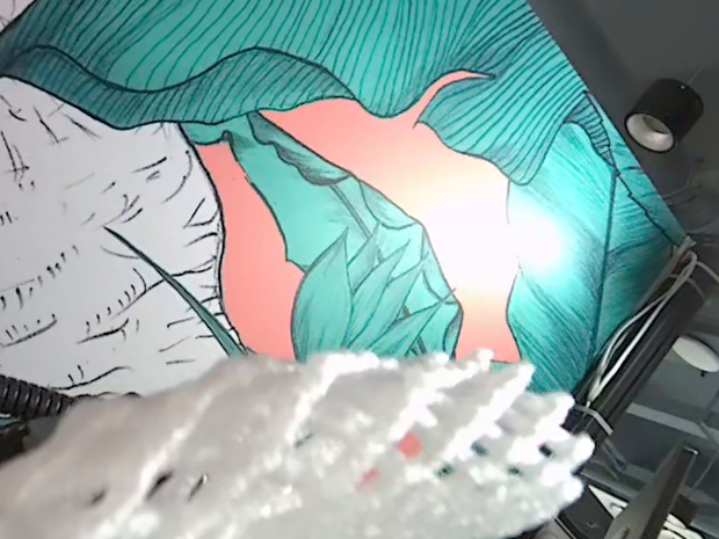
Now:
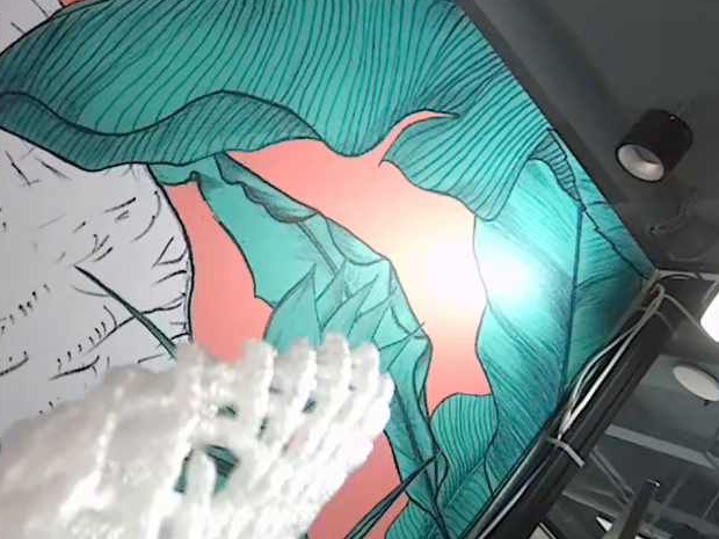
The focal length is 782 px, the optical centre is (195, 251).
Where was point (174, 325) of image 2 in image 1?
[204, 288]
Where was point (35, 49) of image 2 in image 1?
[64, 1]
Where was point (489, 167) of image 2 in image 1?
[525, 130]
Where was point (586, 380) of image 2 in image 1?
[615, 348]
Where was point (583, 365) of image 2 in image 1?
[613, 332]
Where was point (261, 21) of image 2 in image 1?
out of view
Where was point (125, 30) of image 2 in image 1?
out of view
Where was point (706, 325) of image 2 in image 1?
out of view
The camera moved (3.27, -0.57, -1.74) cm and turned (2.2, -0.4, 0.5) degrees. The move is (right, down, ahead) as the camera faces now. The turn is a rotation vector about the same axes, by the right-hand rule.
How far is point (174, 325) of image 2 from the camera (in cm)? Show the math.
In image 1: (204, 288)
Lens distortion: small
Without the rotation = (204, 288) rotated by (-2.2, 0.4, -0.5) degrees = (210, 318)
Shift in x = 210 − 174 = 36 px
Pixels from centre = 210 − 195 = 15 px
Depth = (focal length × move right − pixels from centre × move ahead) / shift = (782 × 3.27 − 15 × (-1.74)) / 36 = (2557.14 − (-26.1)) / 36 = 2583.24 / 36 = 71.8 cm
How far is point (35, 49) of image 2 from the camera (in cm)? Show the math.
In image 1: (64, 1)
Lens distortion: small, but non-square pixels can throw off triangulation
Depth by eye ≈ 68.5 cm
